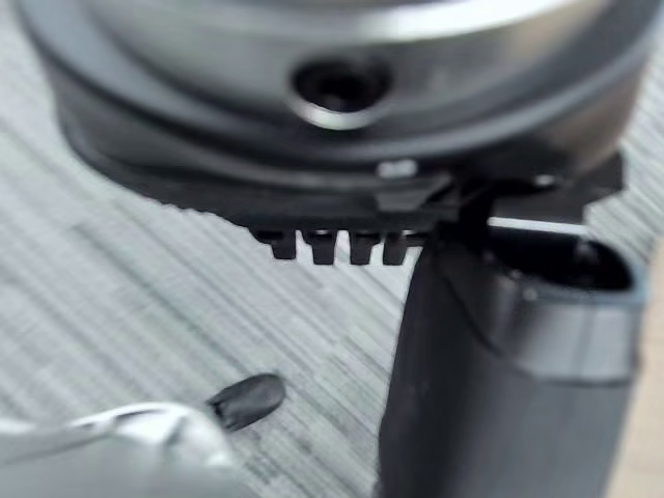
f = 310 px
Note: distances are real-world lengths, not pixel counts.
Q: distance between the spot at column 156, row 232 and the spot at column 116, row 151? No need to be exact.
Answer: 20 in.
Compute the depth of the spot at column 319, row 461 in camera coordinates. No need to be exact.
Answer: 18 in.
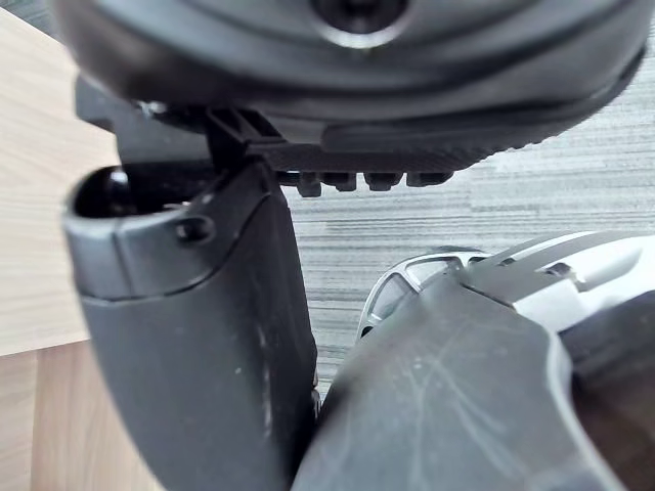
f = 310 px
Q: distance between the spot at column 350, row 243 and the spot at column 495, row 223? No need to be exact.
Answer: 9 in.
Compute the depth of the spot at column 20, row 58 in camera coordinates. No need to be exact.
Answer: 13 in.
